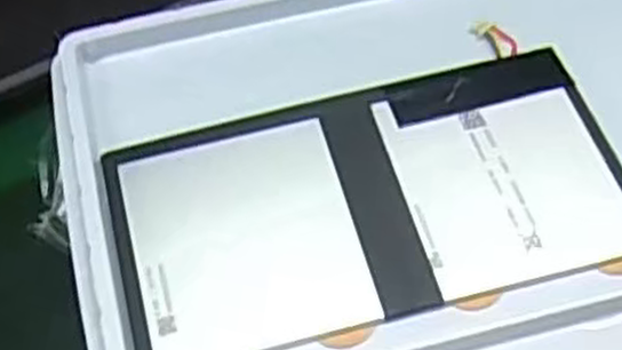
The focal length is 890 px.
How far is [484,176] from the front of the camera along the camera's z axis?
0.31 m

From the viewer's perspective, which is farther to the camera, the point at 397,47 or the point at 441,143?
the point at 397,47

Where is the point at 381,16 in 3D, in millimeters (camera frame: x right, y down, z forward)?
(29, -66, 373)

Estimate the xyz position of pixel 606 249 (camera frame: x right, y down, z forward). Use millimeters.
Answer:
(98, 25, 294)

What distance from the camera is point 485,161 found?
12.35 inches

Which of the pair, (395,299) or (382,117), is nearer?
(395,299)

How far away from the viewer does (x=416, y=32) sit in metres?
0.37

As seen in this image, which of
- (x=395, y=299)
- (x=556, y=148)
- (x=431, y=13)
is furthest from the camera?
(x=431, y=13)

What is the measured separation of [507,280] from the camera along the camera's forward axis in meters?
0.29

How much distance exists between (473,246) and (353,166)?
5.1cm

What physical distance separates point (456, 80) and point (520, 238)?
0.07 metres

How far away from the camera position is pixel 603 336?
0.914 feet

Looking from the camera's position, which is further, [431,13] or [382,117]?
[431,13]

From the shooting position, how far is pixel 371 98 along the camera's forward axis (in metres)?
0.33

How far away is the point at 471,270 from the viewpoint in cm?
28.9

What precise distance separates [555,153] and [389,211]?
0.06 m

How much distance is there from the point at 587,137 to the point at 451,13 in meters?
0.08

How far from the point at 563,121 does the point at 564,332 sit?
8.2 centimetres

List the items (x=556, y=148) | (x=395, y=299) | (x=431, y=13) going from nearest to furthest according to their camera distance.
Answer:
1. (x=395, y=299)
2. (x=556, y=148)
3. (x=431, y=13)

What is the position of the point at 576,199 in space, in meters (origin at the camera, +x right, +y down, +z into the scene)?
(0.091, 0.008, 0.304)

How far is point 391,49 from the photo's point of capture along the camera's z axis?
375 mm

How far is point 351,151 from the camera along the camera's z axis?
0.32 metres
